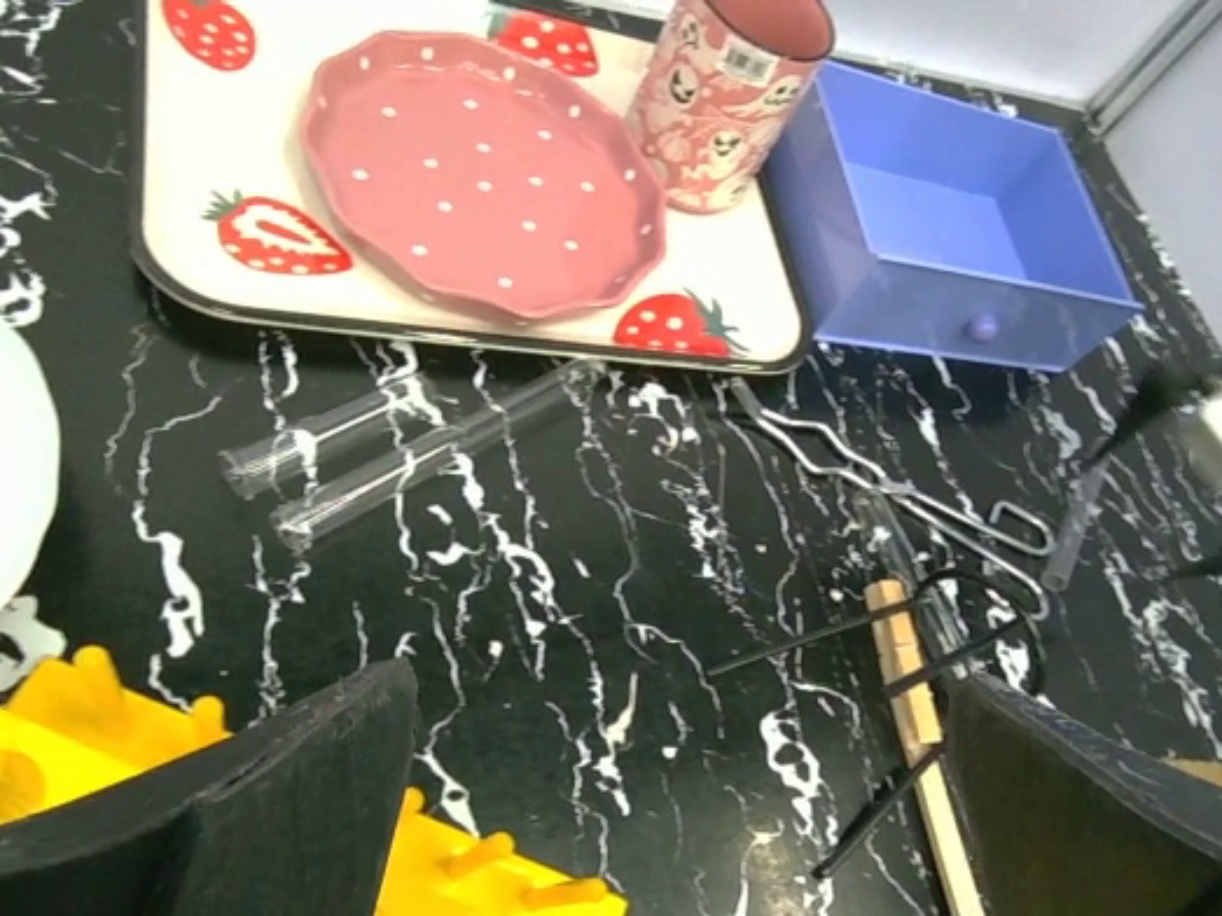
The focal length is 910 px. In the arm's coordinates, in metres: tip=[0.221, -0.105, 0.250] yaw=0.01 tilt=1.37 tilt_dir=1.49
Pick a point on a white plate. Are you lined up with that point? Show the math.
White plate: at (1, 414)
Going straight down, the gripper lands at: (434, 884)
Offset right in the picture: about -0.175 m
Offset up in the picture: about 0.140 m
Picture right, in the arm's axes = (cos(yaw), sin(yaw)) = (cos(0.01), sin(0.01)) = (1.000, 0.010)
Picture up, in the arm's axes = (-sin(yaw), cos(yaw)) = (-0.010, 1.000)
Move = offset right * picture right + offset up * picture up = -0.175 * (1.000, 0.010) + 0.140 * (-0.010, 1.000) = (-0.176, 0.138) m
Goal = tip + move = (0.221, -0.105) + (-0.176, 0.138) = (0.045, 0.033) m
Length of the move = sqrt((-0.176)^2 + 0.138^2) = 0.224 m
Lined up (within 0.02 m)? 0.224 >= 0.02, so no
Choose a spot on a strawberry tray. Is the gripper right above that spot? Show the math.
Strawberry tray: at (239, 239)
Going straight down, the gripper lands at: (434, 884)
Offset right in the picture: about -0.130 m
Offset up in the picture: about 0.279 m
Picture right, in the arm's axes = (cos(yaw), sin(yaw)) = (cos(0.01), sin(0.01)) = (1.000, 0.010)
Picture up, in the arm's axes = (-sin(yaw), cos(yaw)) = (-0.010, 1.000)
Move = offset right * picture right + offset up * picture up = -0.130 * (1.000, 0.010) + 0.279 * (-0.010, 1.000) = (-0.133, 0.278) m
Goal = tip + move = (0.221, -0.105) + (-0.133, 0.278) = (0.088, 0.173) m
Length of the move = sqrt((-0.133)^2 + 0.278^2) = 0.308 m
Lined up (within 0.02 m)? 0.308 >= 0.02, so no
